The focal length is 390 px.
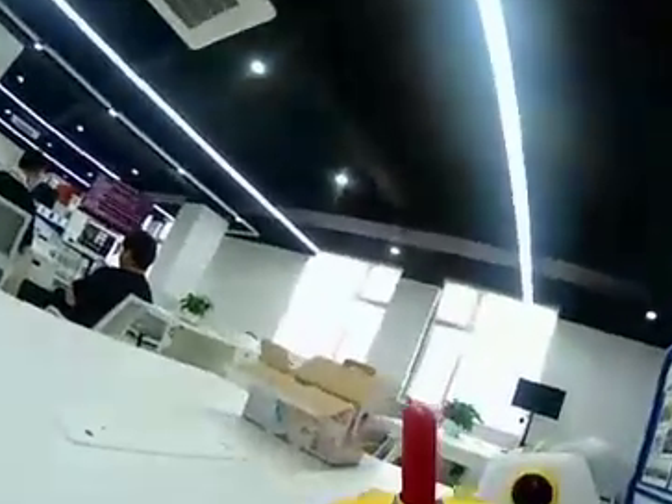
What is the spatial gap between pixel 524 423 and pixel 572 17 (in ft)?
14.638

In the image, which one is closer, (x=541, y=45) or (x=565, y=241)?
(x=541, y=45)

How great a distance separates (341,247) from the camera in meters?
6.326

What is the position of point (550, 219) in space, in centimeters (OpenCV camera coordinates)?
(194.4, -35.1, 320.6)

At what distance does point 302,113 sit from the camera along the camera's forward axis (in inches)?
133.46

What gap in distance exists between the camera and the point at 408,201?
13.091 feet

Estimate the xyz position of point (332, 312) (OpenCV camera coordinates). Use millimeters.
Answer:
(-65, 939, 6106)

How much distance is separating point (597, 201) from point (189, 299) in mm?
4497

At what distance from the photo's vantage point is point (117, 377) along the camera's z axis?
60.8cm

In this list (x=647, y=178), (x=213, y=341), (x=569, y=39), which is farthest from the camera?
(x=213, y=341)

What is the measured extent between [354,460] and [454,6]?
2238 mm

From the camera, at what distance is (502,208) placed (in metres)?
3.406

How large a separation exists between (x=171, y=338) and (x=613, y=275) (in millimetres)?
4739

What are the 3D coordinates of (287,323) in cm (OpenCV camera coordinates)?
(-79.5, 112.9, 624.3)

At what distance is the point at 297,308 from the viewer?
633.9cm

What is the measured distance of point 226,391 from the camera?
0.986 metres

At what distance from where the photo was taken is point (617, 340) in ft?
13.423

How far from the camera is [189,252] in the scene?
6397 mm

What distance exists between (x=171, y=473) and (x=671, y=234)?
3693mm

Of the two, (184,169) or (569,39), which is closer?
(569,39)

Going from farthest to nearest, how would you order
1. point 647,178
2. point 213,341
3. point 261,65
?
point 213,341
point 261,65
point 647,178

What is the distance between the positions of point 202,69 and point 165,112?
3.485 ft
